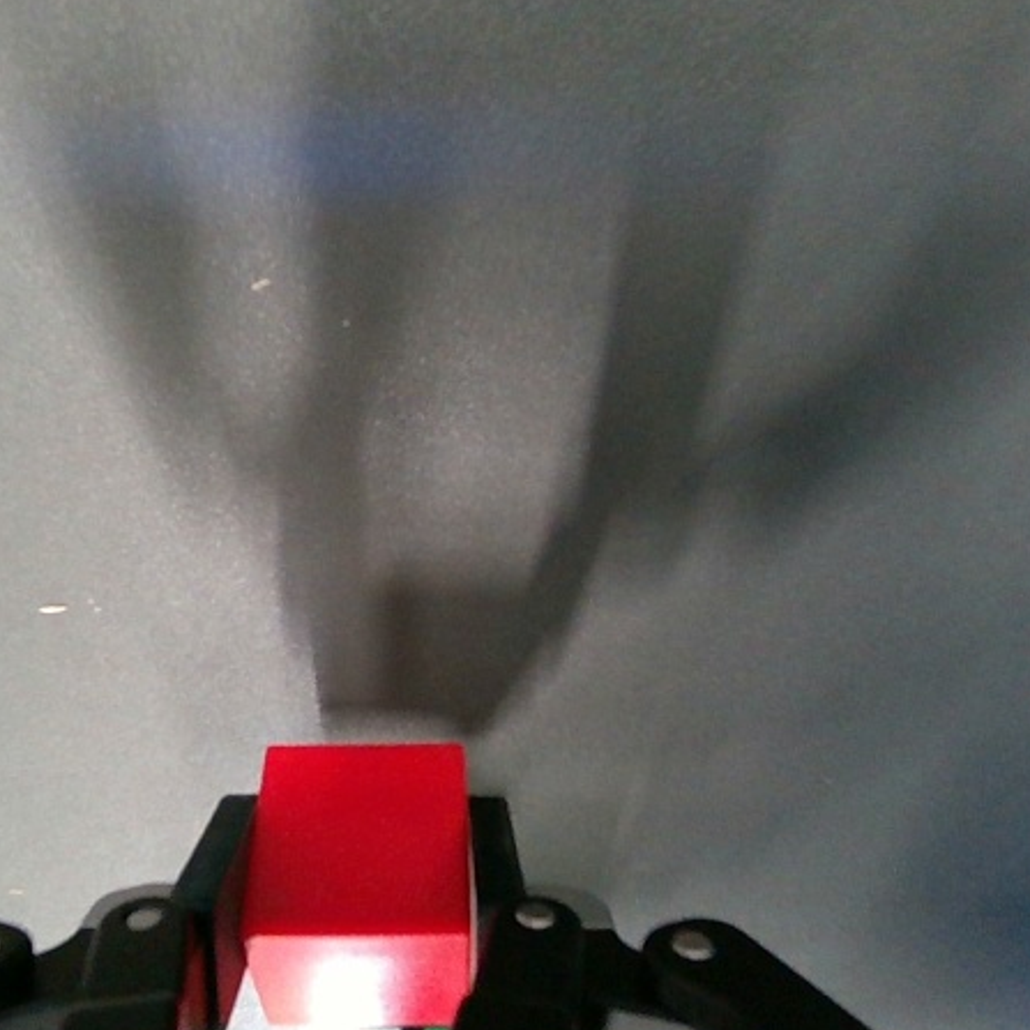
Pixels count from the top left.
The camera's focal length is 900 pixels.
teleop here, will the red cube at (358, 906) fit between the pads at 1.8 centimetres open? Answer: No
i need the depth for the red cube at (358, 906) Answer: Approx. 13.1 centimetres
